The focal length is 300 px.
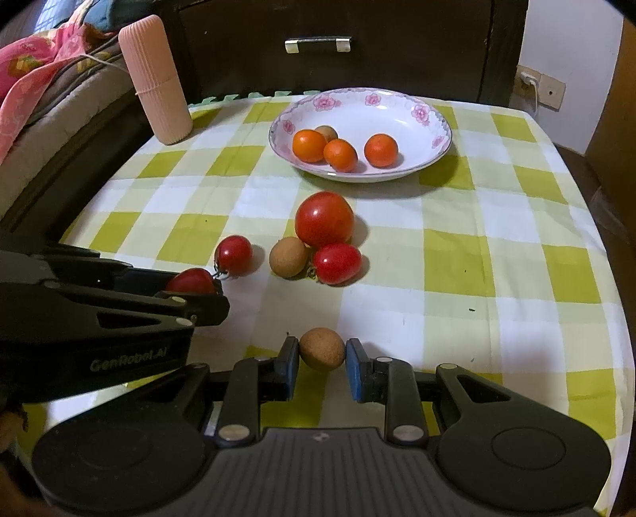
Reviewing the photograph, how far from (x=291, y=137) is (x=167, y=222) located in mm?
157

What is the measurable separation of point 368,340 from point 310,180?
166 mm

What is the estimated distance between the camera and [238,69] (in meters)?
0.377

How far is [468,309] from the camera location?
18.9 cm

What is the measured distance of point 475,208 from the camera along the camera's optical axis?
0.780ft

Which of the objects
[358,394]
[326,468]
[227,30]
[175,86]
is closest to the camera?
[326,468]

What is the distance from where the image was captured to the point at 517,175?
255 millimetres

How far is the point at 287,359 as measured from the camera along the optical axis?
4.41 inches

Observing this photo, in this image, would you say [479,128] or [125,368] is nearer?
[125,368]

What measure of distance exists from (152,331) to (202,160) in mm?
291

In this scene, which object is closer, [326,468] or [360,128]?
[326,468]

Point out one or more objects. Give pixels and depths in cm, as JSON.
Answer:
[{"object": "small brown round fruit", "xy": [322, 349], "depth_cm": 13.9}]

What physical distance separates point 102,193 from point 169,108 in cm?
14.4

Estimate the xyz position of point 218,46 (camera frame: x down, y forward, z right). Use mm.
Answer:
(-363, 342, -160)

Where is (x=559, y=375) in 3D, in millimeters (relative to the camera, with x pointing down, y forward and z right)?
(70, 149, 169)

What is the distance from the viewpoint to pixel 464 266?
0.208 metres

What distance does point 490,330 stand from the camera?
0.178 metres

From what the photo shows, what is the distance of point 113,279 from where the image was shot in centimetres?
13.8
